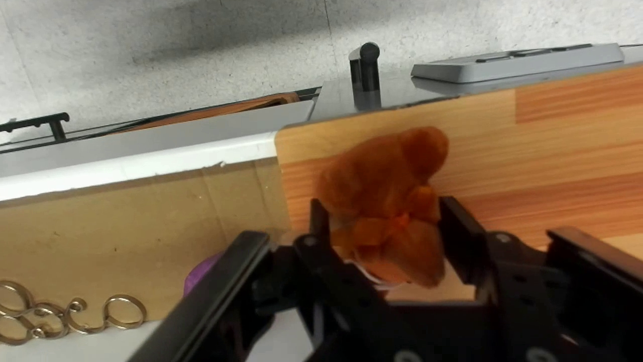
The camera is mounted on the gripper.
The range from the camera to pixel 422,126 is 17 cm.
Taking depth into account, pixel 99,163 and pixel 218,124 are 8 cm apart.
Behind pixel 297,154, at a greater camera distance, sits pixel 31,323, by 16 cm.
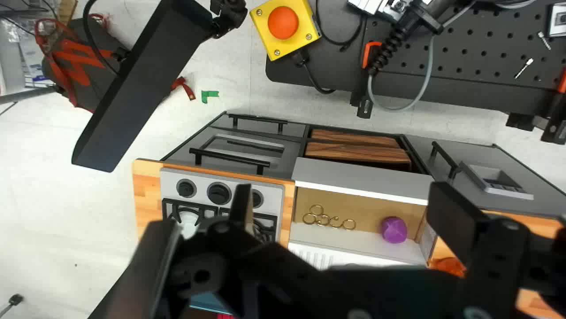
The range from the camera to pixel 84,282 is 195 cm.
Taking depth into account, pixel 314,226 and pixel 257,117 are 53 cm apart.
